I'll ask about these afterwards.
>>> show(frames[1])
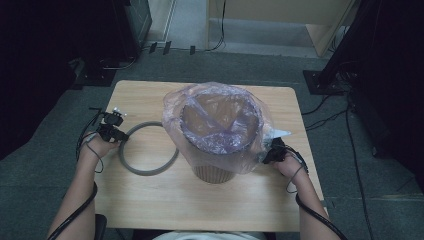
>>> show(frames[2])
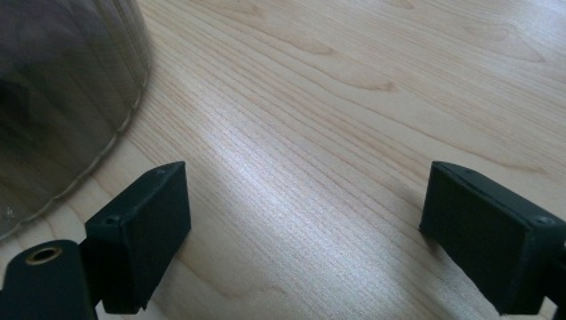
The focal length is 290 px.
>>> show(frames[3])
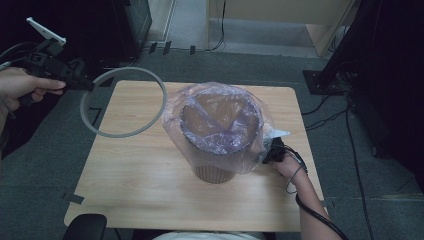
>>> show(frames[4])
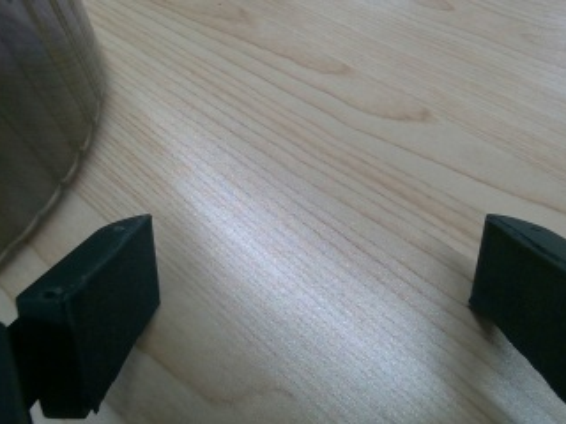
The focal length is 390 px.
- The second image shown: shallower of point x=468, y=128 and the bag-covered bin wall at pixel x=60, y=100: bag-covered bin wall at pixel x=60, y=100
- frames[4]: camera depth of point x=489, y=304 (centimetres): 8.9
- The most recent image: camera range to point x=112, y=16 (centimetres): 15.5
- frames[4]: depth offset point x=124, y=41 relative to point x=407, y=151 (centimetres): 2.6
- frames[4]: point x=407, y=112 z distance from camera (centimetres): 12.9
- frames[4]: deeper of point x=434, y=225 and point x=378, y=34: point x=378, y=34
